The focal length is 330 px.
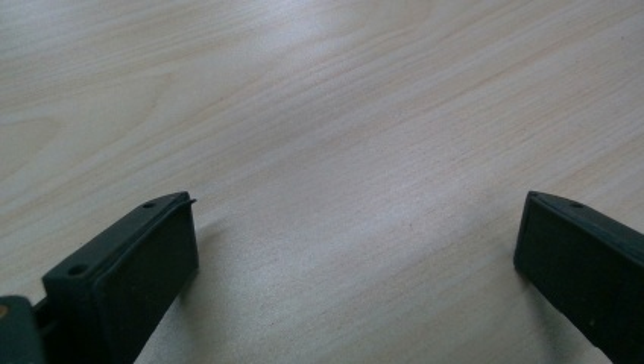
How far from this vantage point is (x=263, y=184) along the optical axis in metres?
0.11

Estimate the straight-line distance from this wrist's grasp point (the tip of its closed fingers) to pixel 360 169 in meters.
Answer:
0.01

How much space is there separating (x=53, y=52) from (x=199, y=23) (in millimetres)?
63

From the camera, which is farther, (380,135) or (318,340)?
(380,135)

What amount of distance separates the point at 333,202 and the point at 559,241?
0.06 metres

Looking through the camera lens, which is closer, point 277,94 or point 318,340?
point 318,340

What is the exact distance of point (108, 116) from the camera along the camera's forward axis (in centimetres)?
12.6

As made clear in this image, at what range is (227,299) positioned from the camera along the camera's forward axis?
97 mm

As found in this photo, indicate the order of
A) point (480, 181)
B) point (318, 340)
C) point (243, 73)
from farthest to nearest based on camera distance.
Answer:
point (243, 73) > point (480, 181) > point (318, 340)

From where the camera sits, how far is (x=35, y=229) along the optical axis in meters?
0.11

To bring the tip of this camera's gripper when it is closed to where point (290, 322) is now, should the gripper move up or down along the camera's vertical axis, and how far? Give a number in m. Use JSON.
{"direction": "down", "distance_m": 0.033}

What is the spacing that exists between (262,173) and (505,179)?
84mm

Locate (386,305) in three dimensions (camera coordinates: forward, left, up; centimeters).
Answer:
(9.6, -1.9, -3.6)

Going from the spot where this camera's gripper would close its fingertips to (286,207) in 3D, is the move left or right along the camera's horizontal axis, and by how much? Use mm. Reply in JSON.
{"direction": "left", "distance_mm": 21}

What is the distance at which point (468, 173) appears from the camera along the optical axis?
114mm

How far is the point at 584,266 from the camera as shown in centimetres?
6.4

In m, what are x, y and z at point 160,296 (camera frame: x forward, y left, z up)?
(0.071, 0.035, -0.025)

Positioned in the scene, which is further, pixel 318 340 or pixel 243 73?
pixel 243 73

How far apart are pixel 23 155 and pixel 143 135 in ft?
0.14

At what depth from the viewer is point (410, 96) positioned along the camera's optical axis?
0.425 ft

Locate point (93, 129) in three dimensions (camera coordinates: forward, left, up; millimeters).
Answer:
(123, 86, 20)

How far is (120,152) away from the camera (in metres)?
0.12

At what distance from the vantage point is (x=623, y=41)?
141 mm

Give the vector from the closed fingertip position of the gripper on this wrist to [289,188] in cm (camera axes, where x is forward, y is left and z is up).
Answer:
(-0.1, 2.1, 0.5)

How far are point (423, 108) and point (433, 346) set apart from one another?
0.08 m

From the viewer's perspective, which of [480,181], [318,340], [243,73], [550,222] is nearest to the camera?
[550,222]

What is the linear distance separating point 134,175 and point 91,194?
0.01m
